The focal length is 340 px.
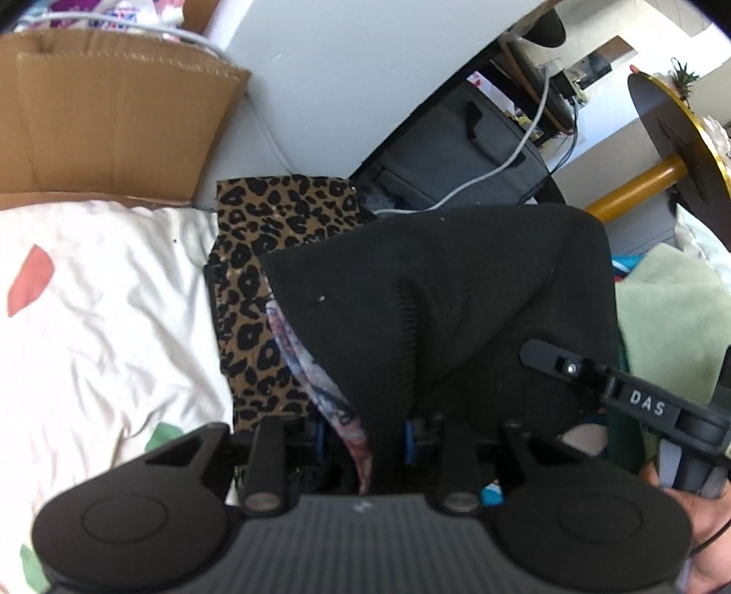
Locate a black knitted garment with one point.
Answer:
[457,311]

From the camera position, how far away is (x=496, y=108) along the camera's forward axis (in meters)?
0.501

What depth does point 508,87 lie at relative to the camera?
1.690ft

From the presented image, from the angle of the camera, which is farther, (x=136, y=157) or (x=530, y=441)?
(x=136, y=157)

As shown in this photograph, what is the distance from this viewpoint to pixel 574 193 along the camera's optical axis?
1.647m

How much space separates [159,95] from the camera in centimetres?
20.2

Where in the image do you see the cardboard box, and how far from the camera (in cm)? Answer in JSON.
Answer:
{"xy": [114, 128], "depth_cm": 21.6}

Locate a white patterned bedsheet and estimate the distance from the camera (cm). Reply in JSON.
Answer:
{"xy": [105, 311], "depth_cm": 25.7}

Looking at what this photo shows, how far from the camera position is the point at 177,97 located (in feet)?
0.694

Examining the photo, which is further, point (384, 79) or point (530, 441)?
point (384, 79)

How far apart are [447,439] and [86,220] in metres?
0.395

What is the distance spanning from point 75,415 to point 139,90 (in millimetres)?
284

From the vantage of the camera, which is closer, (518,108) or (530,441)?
(530,441)

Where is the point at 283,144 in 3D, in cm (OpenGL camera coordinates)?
(-8.2, 19.4, -32.2)

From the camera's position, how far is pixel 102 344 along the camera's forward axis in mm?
245

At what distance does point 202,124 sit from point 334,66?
0.434ft

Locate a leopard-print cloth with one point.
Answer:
[256, 255]

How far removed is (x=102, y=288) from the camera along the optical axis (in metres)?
0.261

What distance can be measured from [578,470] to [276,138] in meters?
0.367

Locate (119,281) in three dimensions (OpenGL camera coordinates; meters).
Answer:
(-0.240, 0.042, -0.275)

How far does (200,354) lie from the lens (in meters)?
0.301
